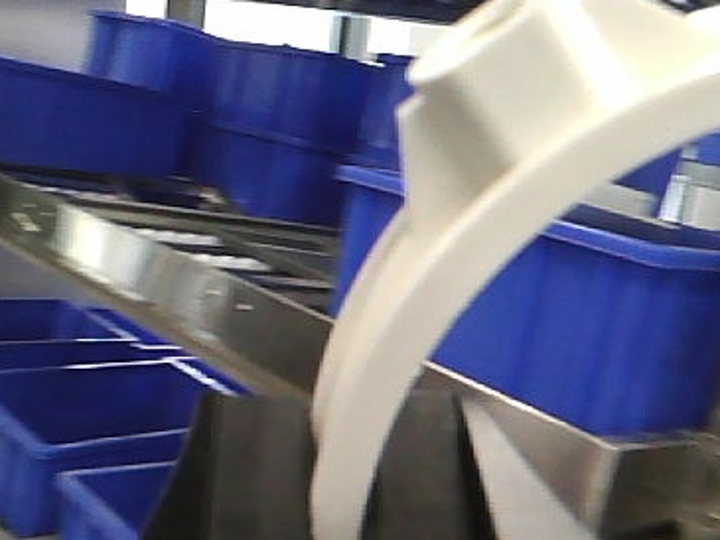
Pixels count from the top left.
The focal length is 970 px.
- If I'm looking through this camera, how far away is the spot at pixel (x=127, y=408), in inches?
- 91.6in from the camera.
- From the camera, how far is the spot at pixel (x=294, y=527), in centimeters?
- It's roughly 9.0cm from the lens.
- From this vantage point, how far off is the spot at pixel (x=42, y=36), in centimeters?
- I'd say 237.0cm.
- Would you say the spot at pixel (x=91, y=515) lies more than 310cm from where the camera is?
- No.
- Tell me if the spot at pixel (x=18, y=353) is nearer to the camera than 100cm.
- No.
